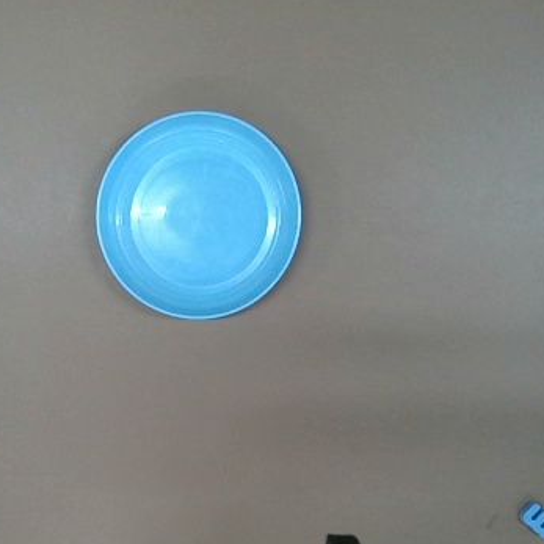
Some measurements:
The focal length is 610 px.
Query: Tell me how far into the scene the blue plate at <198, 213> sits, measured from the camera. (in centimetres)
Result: 61.0
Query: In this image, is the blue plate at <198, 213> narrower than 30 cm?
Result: Yes
